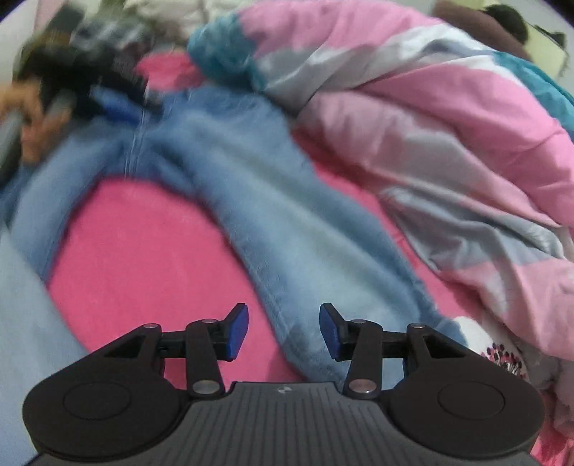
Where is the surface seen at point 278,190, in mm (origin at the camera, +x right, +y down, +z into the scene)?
(-6, -54, 252)

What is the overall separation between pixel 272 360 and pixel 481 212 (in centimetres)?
27.5

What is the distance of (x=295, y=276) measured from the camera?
19.5 centimetres

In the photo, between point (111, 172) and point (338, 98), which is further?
point (338, 98)

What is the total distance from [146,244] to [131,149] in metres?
0.114

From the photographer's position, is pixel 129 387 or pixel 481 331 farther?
pixel 481 331

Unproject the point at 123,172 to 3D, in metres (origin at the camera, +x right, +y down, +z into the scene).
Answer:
(-0.156, -0.073, 0.221)

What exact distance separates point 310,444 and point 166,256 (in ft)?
0.566

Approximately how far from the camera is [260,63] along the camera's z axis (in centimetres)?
32.6

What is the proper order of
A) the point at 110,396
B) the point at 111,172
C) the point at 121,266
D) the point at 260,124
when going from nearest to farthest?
the point at 110,396, the point at 121,266, the point at 111,172, the point at 260,124

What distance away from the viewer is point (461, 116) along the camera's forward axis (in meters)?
0.234

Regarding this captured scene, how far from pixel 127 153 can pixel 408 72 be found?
1.034 feet

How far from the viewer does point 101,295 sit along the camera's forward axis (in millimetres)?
149

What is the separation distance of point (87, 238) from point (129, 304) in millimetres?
73

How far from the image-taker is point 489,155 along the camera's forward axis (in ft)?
0.789

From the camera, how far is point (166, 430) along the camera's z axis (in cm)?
4.3

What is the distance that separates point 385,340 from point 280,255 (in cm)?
12.5

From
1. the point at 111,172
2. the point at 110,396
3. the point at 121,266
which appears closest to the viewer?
the point at 110,396

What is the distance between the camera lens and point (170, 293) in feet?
0.549

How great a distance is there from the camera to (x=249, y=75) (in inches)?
14.06

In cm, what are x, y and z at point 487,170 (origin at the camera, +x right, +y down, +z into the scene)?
(23.3, -9.0, 23.9)

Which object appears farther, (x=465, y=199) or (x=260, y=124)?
(x=260, y=124)

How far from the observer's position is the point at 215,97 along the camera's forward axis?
14.34 inches
